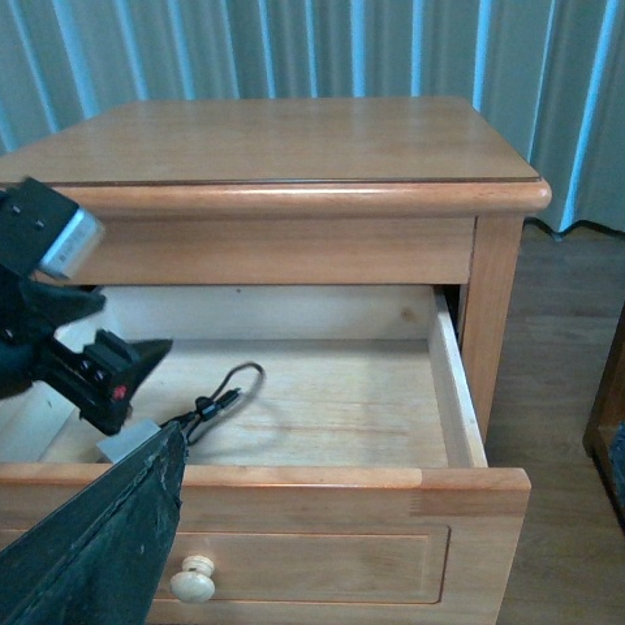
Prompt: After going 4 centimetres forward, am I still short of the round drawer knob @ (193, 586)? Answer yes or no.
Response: Yes

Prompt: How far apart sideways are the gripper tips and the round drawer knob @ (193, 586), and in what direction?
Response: To line the gripper up with the round drawer knob @ (193, 586), it needs to move 93 millimetres to the left.

